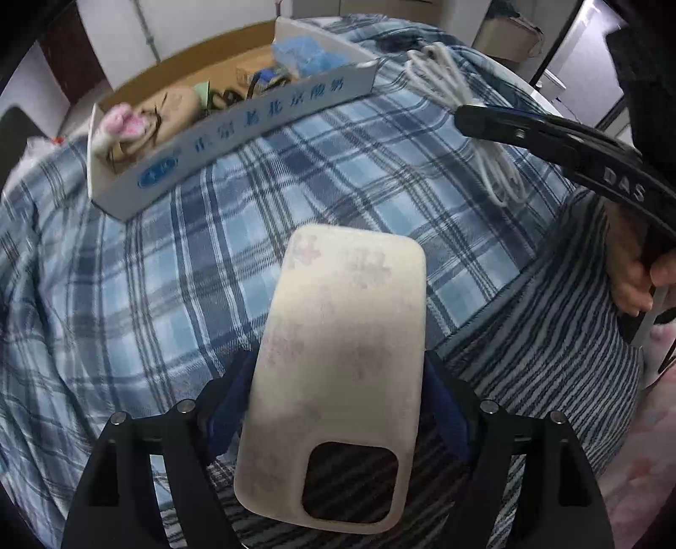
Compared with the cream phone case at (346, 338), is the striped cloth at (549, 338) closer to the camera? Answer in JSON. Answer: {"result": false}
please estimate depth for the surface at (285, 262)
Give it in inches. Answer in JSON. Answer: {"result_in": 5.1}
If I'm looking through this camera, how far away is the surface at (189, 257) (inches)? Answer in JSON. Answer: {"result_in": 5.5}
